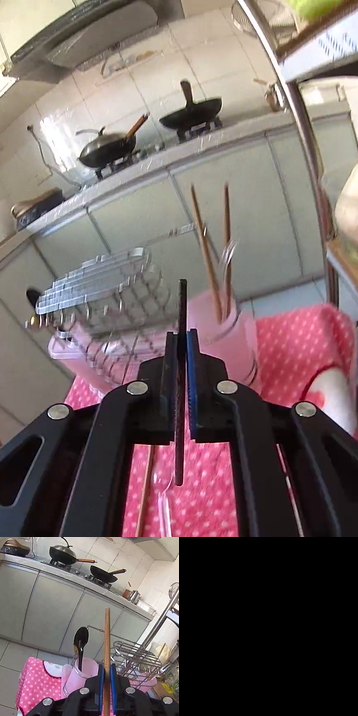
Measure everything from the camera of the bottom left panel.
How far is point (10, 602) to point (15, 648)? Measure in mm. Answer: I get 429 millimeters.
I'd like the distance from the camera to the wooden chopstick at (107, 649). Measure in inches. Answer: Roughly 4.9 inches from the viewpoint.
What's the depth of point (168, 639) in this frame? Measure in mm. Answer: Roughly 897 millimeters.
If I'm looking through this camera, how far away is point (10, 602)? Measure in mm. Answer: Estimated at 833 millimeters.
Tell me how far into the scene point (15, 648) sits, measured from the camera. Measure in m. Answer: Roughly 0.974 meters.
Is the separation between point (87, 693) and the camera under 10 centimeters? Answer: yes
